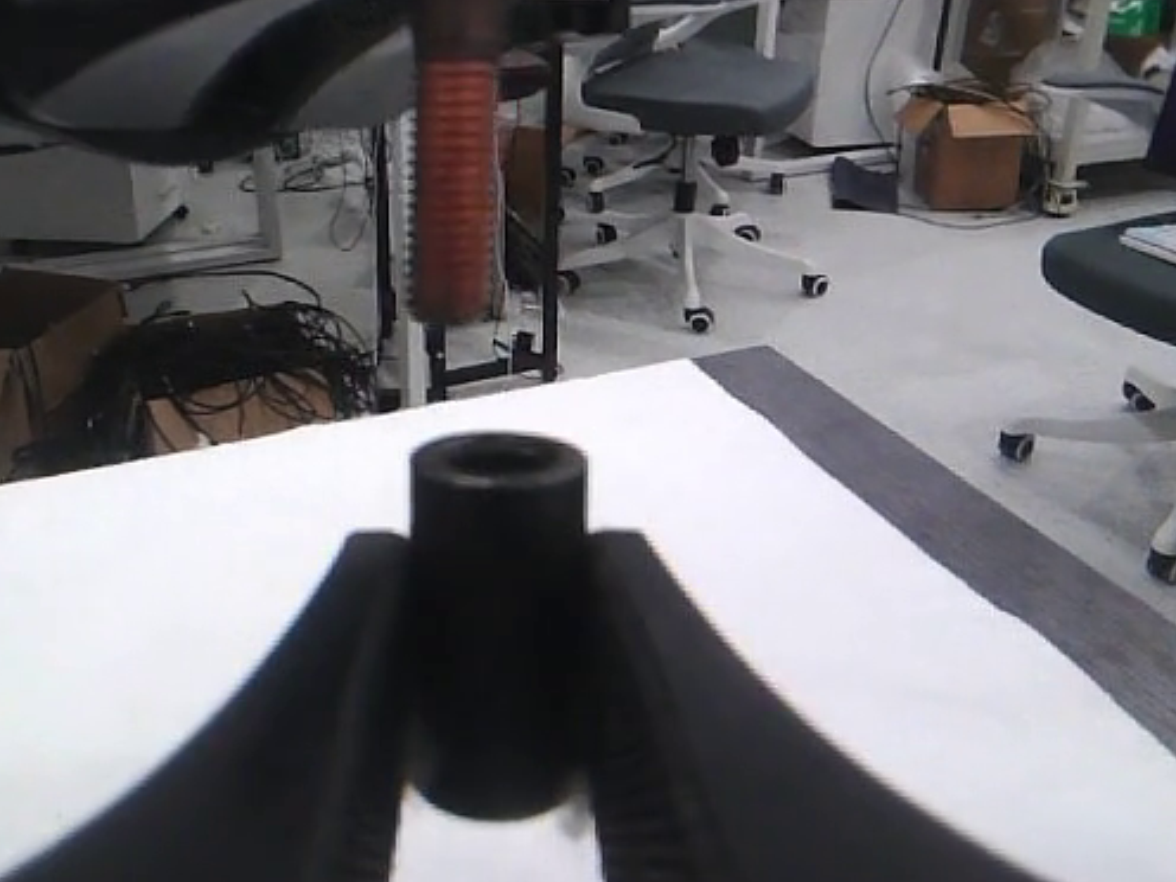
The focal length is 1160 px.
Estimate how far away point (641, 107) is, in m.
2.637
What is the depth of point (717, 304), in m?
2.812
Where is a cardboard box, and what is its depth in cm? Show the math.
Pixel: (970, 148)
Edge pixels: (960, 209), (968, 105)
Span in the image = √((968 - 960)² + (209 - 105)²) = 104 px
Actual span ≈ 29.4 cm
Distance from the camera = focal length · actual span / span in the image = 1160 · 29.4 / 104 = 327.9 cm
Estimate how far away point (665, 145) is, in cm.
323.5
